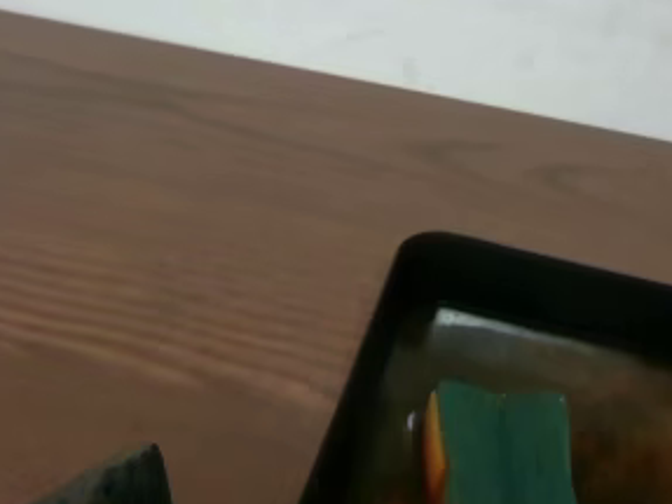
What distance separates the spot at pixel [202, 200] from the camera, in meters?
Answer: 0.441m.
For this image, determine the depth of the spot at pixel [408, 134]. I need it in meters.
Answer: Roughly 0.533m from the viewpoint.
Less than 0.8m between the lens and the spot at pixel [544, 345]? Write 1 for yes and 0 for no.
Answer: 1
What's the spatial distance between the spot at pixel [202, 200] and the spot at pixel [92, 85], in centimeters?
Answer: About 16.0cm.
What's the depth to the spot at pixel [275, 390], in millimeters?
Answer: I'd say 328mm.
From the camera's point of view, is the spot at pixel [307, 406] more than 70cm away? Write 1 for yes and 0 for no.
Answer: 0
